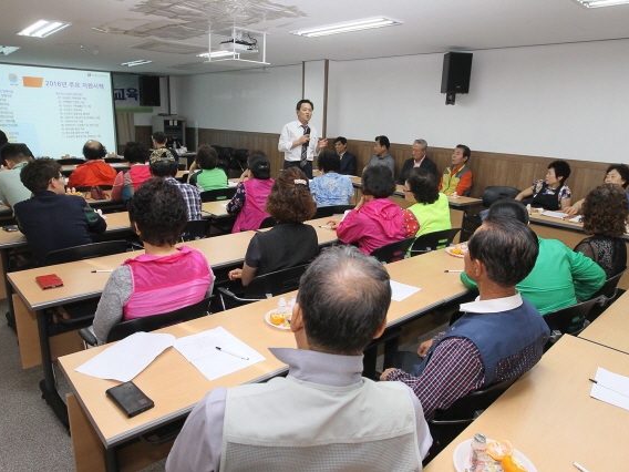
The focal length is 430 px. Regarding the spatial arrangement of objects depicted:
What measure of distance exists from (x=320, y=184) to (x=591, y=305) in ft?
10.1

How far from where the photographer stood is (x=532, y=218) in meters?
4.86

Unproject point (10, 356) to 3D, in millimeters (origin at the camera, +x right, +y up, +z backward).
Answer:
(-2146, -848, -3034)

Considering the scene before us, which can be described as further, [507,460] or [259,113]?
[259,113]

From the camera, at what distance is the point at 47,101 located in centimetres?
841

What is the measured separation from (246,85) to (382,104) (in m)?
4.03

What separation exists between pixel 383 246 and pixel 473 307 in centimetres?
162

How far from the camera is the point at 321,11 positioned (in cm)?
426

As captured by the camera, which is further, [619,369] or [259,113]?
[259,113]

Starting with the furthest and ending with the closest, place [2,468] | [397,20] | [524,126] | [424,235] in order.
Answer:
[524,126] > [397,20] > [424,235] > [2,468]

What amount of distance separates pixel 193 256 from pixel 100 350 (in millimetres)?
568

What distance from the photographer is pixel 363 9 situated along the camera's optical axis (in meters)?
4.12

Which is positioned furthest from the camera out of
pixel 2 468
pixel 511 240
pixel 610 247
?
pixel 610 247

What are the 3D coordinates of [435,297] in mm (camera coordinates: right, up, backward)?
(655, -332, -2339)

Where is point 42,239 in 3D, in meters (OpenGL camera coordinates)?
(-1.85, -0.03, -2.92)

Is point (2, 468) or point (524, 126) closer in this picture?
point (2, 468)

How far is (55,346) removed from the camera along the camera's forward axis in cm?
256

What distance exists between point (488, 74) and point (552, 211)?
2295 mm

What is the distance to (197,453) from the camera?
36.2 inches

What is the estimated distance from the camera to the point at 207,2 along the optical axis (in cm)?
409

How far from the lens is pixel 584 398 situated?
1.52 meters

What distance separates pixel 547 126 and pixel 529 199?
3.40 ft

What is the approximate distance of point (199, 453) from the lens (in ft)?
3.00
